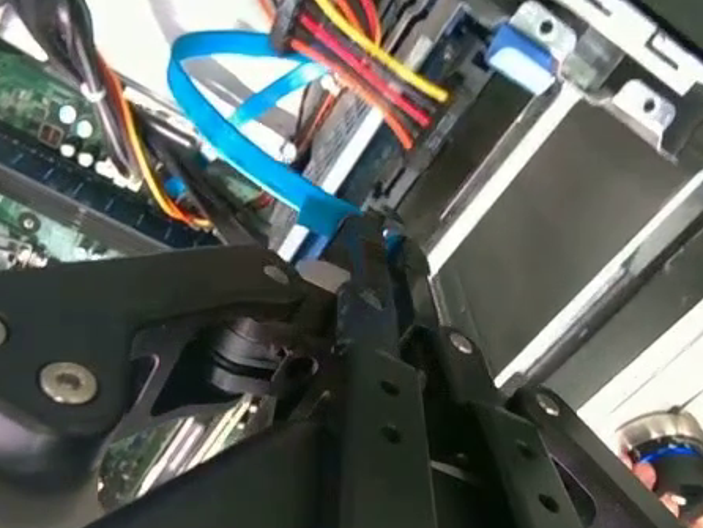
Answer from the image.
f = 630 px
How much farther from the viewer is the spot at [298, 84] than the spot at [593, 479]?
Approx. 144 millimeters

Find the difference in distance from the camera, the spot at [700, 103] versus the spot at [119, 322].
Approx. 77 millimeters

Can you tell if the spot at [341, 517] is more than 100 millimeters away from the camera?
No

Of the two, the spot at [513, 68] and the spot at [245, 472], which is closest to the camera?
The spot at [245, 472]

